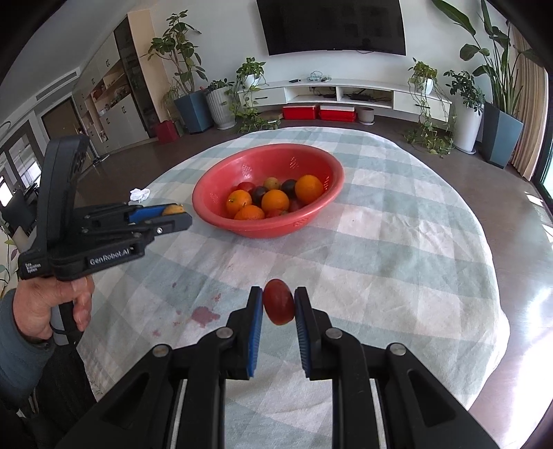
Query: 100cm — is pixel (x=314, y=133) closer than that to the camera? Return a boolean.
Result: True
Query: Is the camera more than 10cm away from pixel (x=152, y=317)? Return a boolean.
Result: True
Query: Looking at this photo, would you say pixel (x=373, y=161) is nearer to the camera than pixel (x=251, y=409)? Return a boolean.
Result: False
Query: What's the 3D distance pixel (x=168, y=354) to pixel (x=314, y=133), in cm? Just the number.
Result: 52.8
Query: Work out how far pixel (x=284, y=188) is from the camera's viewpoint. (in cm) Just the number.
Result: 29.7
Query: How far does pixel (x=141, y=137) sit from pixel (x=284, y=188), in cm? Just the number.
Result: 379.5
